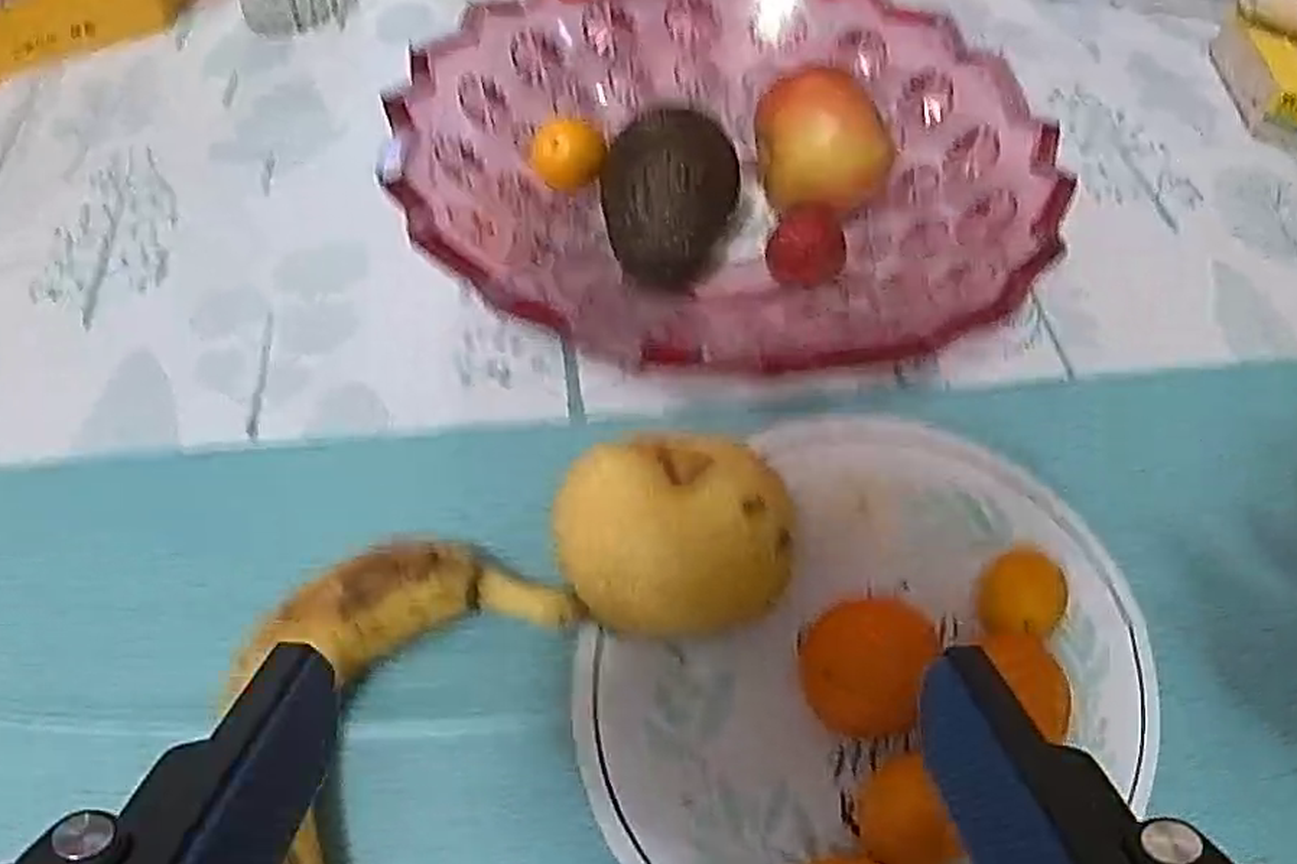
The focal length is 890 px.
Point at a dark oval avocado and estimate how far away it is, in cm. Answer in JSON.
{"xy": [675, 172], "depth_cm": 33.5}
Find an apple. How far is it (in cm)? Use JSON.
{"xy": [826, 146], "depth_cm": 34.0}
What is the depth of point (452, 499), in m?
0.312
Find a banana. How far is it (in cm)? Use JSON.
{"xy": [386, 595], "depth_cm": 26.2}
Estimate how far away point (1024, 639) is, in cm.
24.3
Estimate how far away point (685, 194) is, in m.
0.334
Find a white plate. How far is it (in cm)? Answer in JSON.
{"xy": [714, 779], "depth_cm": 25.6}
